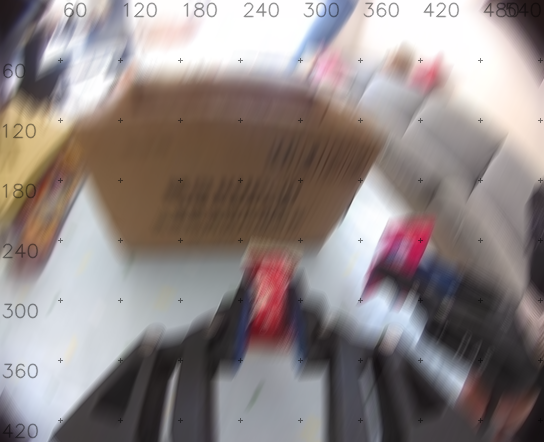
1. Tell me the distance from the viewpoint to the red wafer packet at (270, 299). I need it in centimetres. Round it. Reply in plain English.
Depth: 10 cm.
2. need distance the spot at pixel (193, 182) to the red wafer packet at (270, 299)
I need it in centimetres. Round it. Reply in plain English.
9 cm or so.
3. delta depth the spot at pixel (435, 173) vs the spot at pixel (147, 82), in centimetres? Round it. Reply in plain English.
That's about 50 cm.
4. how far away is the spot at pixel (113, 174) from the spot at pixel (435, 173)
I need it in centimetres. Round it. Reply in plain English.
99 cm or so.
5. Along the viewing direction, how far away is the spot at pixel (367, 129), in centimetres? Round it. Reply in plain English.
About 16 cm.
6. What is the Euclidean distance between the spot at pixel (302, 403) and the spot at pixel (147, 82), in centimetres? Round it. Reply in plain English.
Somewhere around 36 cm.
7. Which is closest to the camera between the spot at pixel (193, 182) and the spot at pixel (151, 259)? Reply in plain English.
The spot at pixel (193, 182) is closer to the camera.
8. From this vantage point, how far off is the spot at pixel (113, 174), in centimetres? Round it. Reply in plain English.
Somewhere near 11 cm.
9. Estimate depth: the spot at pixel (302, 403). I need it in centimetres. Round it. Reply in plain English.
About 12 cm from the camera.
